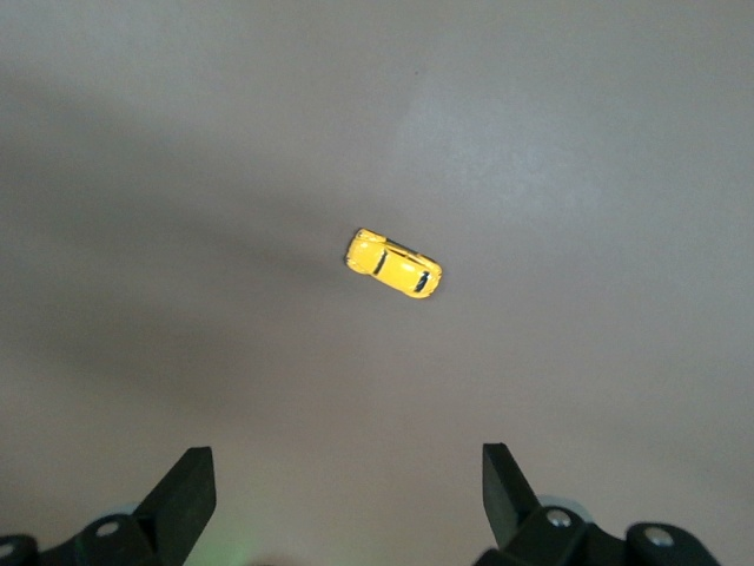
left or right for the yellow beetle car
right
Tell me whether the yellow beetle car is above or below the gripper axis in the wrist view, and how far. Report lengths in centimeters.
up by 4 cm
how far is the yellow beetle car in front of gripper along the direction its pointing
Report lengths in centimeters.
around 33 cm
